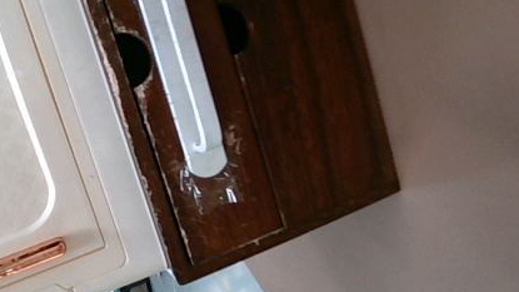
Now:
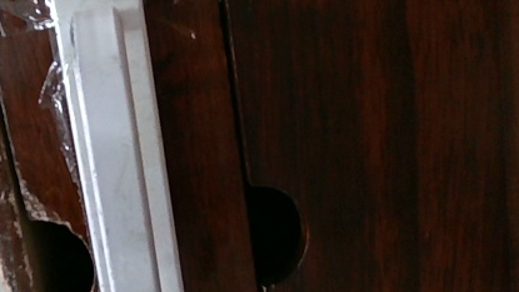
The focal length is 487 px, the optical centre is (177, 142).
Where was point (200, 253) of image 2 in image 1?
[201, 43]
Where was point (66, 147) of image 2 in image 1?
out of view
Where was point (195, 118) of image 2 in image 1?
out of view
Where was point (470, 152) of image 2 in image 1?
out of view
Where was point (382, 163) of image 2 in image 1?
out of view
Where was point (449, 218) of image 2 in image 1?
[316, 14]
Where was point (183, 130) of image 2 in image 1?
out of view
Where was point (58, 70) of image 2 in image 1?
out of view
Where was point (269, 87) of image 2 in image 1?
out of view
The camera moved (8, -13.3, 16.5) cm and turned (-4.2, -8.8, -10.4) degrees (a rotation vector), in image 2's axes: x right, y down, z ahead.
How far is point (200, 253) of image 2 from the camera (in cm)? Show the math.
Match in image 1: (201, 43)
Lens distortion: small
Without the rotation = (201, 43) rotated by (4.2, 8.8, 10.4) degrees = (300, 16)
Parallax in y = 16 - 253 = -237 px
Pixels from centre = 16 - 142 = -126 px
Depth = (focal length × move down - pixels from centre × move ahead) / parallax = (487 × (-13.3) - (-126) × 16.5) / (-237) = (-6477.1 - (-2079)) / (-237) = -4398.1 / (-237) = 18.6 cm
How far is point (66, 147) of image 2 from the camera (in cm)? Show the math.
Match in image 1: out of view, so can't triangulate
Estimated depth ≈ 17.0 cm
